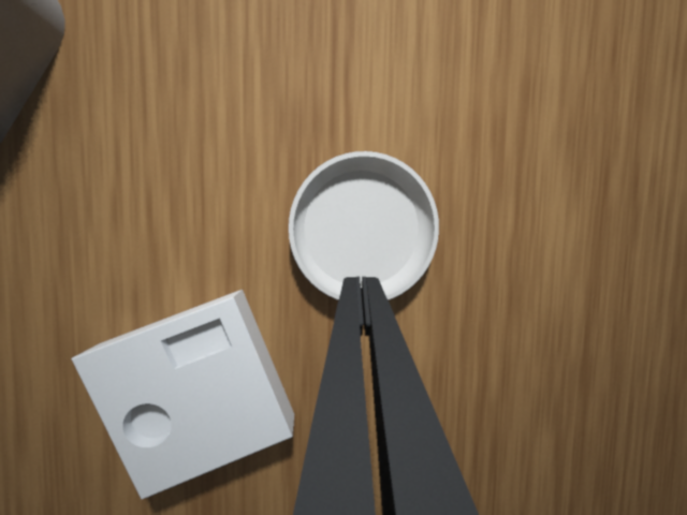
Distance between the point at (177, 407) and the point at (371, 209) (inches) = 5.4
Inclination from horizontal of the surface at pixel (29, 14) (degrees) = 90
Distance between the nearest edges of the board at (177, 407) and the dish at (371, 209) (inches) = 1.3
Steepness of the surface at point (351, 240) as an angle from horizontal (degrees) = 0
